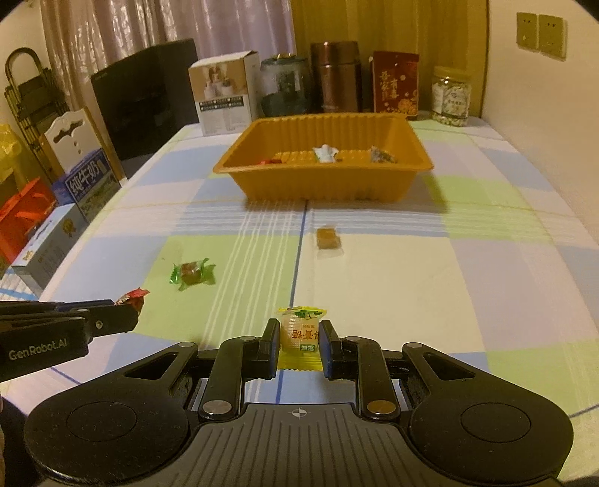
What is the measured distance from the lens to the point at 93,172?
0.723 meters

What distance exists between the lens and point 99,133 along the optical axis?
3.704 feet

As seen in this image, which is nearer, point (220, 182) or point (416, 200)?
point (416, 200)

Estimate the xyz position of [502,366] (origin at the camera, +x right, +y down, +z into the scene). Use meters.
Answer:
(0.171, 0.091, 0.179)

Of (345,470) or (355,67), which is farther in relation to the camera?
(355,67)

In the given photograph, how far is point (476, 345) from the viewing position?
0.650 ft

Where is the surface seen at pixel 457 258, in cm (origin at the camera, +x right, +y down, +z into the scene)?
(17.0, -0.1, 26.9)

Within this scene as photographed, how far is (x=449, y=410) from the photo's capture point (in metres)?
0.052

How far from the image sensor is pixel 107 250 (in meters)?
0.342

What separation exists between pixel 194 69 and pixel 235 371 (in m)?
0.646

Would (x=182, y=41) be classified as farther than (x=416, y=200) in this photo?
Yes

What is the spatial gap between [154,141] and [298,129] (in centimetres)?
64.3

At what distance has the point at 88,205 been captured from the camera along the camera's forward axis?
0.711 m

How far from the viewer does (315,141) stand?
46.9cm

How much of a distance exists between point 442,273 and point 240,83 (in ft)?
1.771

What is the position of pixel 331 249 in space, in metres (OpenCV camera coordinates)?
(0.033, -0.011, 0.301)

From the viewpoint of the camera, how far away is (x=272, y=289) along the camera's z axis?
0.889ft

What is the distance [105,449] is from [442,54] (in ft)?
2.695

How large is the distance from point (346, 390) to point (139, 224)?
37.0 cm

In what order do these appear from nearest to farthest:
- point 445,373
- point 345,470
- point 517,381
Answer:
point 345,470
point 445,373
point 517,381

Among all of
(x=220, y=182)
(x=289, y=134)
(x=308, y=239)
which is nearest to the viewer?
(x=308, y=239)

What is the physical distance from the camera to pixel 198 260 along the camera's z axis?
0.310 metres

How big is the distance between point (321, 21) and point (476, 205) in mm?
549
